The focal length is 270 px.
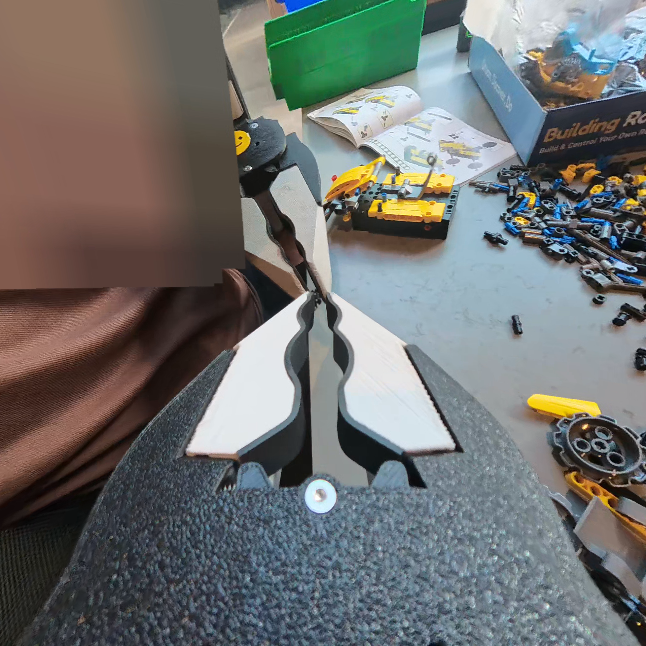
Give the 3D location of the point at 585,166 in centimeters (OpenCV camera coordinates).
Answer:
(27.7, -16.5, 28.6)

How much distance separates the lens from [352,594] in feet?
0.133

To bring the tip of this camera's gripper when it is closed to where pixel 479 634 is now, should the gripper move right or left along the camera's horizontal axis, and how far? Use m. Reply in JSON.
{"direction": "right", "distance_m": 0.022}

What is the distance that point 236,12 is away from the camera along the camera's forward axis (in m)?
4.510

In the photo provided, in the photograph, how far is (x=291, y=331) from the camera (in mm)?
104

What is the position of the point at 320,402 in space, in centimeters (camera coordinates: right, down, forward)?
(-0.2, 6.5, 22.1)

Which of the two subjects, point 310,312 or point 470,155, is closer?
point 310,312

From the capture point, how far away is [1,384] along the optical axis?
160 millimetres

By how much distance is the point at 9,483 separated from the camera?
167 mm

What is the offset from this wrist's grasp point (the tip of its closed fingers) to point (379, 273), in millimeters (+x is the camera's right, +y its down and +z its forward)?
(59, -37, 128)

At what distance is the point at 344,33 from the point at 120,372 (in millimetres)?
630

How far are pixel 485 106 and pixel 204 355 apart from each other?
20.67 inches

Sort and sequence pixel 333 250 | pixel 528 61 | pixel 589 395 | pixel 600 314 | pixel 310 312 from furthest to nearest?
pixel 528 61 > pixel 333 250 > pixel 600 314 > pixel 589 395 > pixel 310 312

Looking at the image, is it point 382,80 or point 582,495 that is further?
point 382,80

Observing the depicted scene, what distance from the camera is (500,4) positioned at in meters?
0.329

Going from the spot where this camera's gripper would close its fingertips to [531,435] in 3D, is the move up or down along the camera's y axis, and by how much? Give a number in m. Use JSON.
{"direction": "down", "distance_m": 0.088}

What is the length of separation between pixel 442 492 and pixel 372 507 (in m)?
0.017

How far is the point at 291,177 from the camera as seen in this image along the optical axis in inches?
7.44

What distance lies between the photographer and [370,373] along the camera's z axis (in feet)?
0.281

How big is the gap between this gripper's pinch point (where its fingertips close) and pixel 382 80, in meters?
0.622

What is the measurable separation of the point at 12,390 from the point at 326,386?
20.2cm

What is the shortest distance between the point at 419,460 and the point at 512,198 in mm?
334

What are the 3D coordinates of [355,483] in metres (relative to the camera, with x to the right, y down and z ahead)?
(0.022, 0.110, 0.186)

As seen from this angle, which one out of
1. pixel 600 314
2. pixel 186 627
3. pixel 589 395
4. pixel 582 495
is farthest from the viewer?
pixel 600 314

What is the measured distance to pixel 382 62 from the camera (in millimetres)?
515

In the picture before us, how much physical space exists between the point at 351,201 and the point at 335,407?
0.221 metres

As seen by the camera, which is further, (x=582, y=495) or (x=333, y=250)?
(x=333, y=250)
